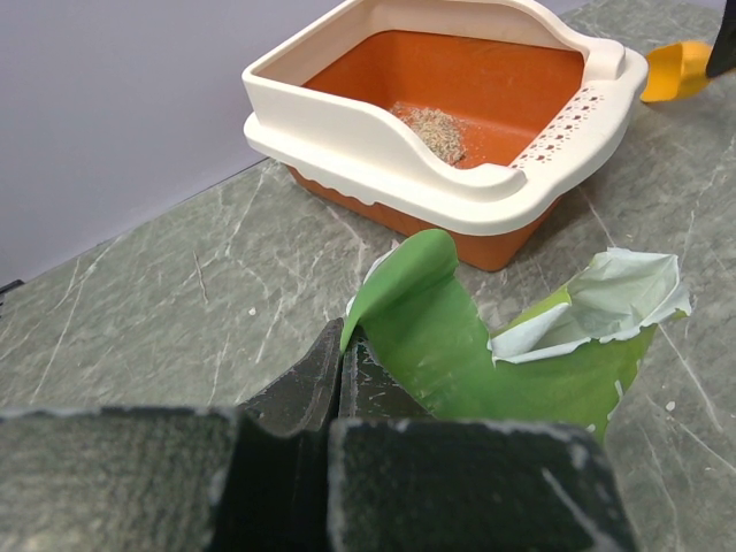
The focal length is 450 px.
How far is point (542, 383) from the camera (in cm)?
17.8
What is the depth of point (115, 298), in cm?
57.7
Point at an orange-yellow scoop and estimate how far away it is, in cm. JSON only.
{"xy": [679, 63], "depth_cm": 50.1}
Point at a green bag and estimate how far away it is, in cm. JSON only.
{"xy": [564, 362], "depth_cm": 17.8}
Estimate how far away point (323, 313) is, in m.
0.476
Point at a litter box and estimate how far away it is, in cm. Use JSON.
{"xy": [537, 94], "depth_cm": 52.3}
